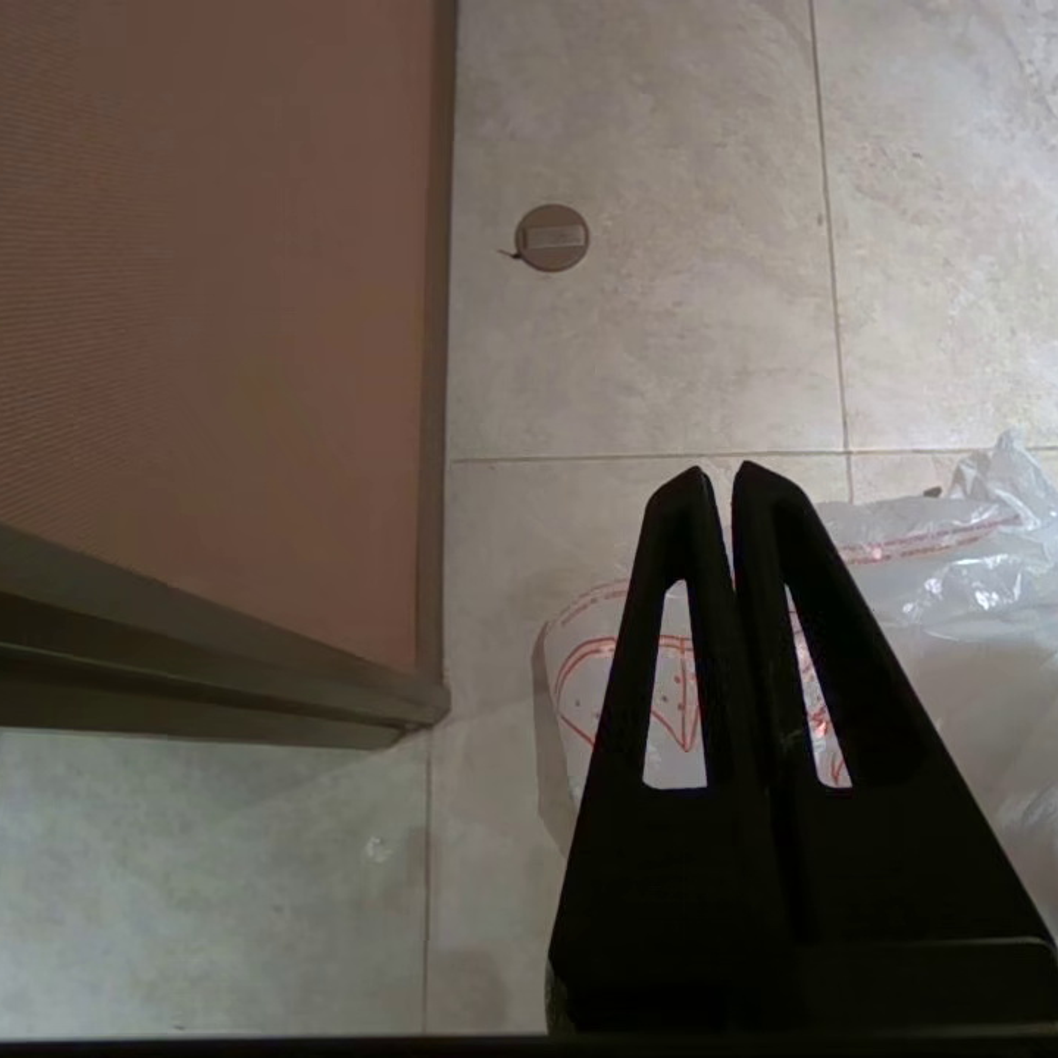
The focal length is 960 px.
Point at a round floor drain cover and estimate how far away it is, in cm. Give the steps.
Location: (550, 237)
Edge pixels: (516, 238), (588, 238)
Size in pixels = 588 - 516 = 72 px
True size ~ 5.6 cm
Distance = focal length * true size / size in pixels = 960 * 5.6 / 72 = 74.7 cm
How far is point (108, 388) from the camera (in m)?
0.263
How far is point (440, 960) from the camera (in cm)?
61.3
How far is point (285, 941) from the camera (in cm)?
61.3
